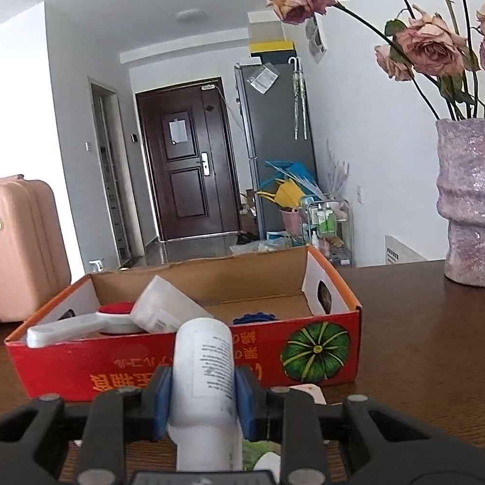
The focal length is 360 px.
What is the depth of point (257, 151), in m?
2.80
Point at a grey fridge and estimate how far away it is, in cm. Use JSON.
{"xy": [273, 145], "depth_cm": 275.8}
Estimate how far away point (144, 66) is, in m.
4.05
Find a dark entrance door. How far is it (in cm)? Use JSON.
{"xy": [192, 164], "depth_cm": 450.8}
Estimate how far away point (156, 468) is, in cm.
23.2
